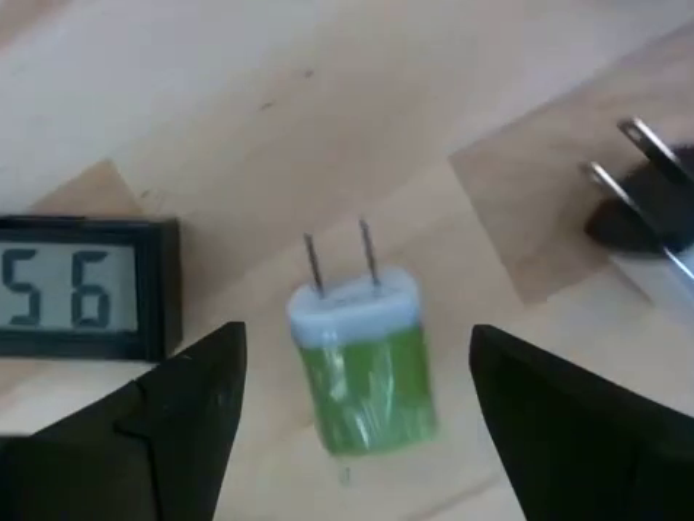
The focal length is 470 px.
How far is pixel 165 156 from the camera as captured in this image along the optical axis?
4.57 inches

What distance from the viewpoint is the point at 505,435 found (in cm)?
9.2

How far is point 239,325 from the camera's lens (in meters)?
0.104

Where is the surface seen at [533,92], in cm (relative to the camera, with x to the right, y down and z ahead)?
(4.6, -4.2, 12.0)

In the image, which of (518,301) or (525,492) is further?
(518,301)

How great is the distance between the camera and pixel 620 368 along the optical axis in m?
0.135

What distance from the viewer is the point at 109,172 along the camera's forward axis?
0.116 m

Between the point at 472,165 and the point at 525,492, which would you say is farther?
the point at 472,165

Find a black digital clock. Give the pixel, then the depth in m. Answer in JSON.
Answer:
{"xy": [35, 285], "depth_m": 0.107}

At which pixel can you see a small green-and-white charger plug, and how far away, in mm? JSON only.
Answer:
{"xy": [365, 366], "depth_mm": 98}

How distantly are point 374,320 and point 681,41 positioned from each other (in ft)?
0.338

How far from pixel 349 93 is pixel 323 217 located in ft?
0.102

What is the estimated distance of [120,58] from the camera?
0.111 metres

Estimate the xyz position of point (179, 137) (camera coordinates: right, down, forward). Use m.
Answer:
(-0.042, -0.031, 0.115)

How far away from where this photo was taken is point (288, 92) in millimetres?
115

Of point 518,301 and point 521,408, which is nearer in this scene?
point 521,408

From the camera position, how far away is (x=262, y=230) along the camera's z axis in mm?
121

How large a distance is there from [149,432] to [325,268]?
0.072m

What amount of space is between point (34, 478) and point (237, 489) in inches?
4.25
